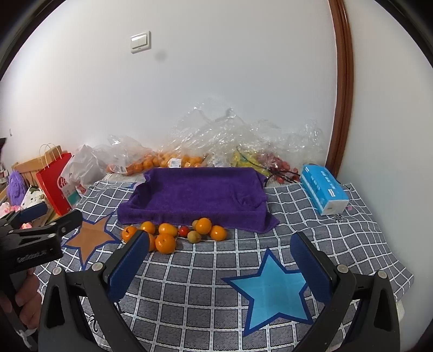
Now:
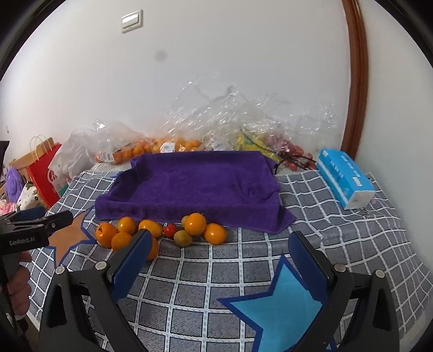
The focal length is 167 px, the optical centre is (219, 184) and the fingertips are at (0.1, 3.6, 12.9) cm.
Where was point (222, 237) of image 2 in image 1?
[223, 236]
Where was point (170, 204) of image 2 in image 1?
[182, 211]
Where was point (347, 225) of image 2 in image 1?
[320, 227]
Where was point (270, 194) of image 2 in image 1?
[259, 203]
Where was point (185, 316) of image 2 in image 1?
[199, 291]
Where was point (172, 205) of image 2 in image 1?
[184, 212]
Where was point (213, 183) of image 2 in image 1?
[215, 194]
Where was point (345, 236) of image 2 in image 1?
[318, 236]
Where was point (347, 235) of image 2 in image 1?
[320, 234]
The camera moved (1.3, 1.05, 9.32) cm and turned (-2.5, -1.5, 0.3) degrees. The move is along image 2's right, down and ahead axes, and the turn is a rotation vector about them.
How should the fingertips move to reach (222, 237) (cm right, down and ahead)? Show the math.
Same point in image 1: (223, 236)
Lens distortion: small
With the camera's turn undone = (223, 236) rotated by (2.5, 1.5, -0.3) degrees = (228, 228)
Parallax in y = 228 - 237 = -9 px, too small to triangulate
Depth ≈ 23.5 cm
Right of the camera ≈ 0.3 cm
Down from the camera ≈ 7.8 cm
From the fingertips = (right, down, depth) - fingertips = (0.3, 7.8, 23.5) - (0.1, 3.6, 12.9) = (0.2, 4.2, 10.6) cm
Between the fingers? no
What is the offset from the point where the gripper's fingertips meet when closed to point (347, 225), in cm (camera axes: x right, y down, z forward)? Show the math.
Same point in image 1: (320, 227)
Lens distortion: too large to triangulate
Depth ≈ 22.1 cm
Right of the camera ≈ 22.2 cm
Down from the camera ≈ 7.1 cm
From the fingertips = (right, down, depth) - fingertips = (22.2, 7.1, 22.1) - (0.1, 3.6, 12.9) = (22.1, 3.5, 9.2) cm
Between the fingers? no
